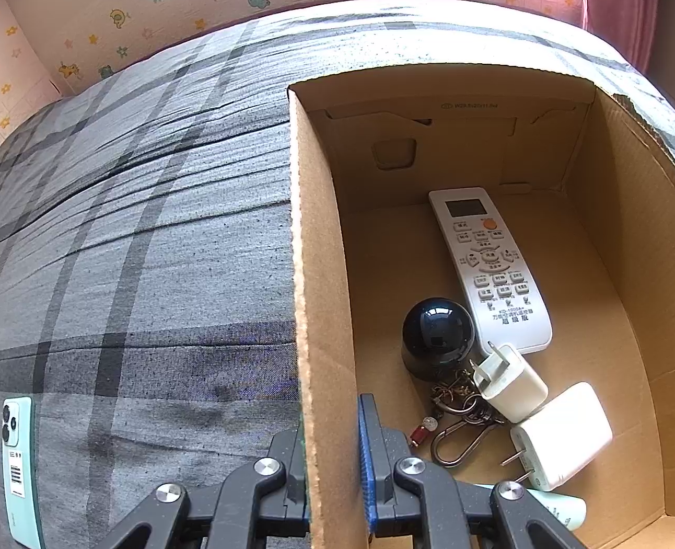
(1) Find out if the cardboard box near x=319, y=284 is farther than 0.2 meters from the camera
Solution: Nope
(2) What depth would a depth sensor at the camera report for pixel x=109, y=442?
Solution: 0.168 meters
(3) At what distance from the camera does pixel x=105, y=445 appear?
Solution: 0.167 meters
